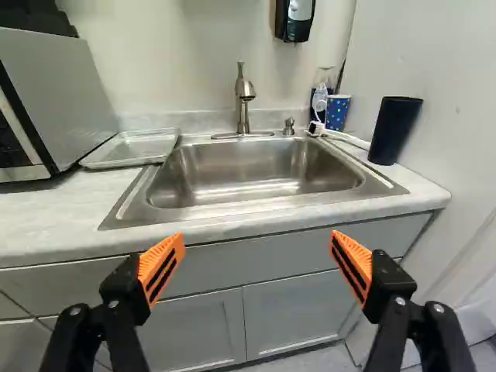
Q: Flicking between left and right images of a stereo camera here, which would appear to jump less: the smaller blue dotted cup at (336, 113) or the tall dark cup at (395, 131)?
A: the smaller blue dotted cup
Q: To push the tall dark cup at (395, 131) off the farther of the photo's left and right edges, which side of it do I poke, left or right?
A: right
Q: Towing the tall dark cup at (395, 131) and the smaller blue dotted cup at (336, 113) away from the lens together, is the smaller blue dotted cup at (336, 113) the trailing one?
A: no
